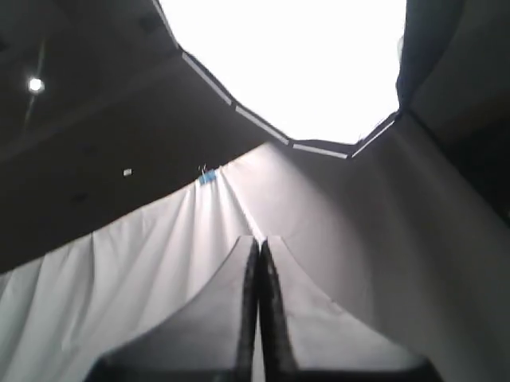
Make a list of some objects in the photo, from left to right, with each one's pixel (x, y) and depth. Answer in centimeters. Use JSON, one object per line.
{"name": "ceiling light", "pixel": [36, 85], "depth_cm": 177.6}
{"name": "white curtain", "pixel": [60, 310], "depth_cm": 78.6}
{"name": "ceiling light", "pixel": [326, 70], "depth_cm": 69.6}
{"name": "white curtain", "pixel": [393, 233], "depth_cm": 91.5}

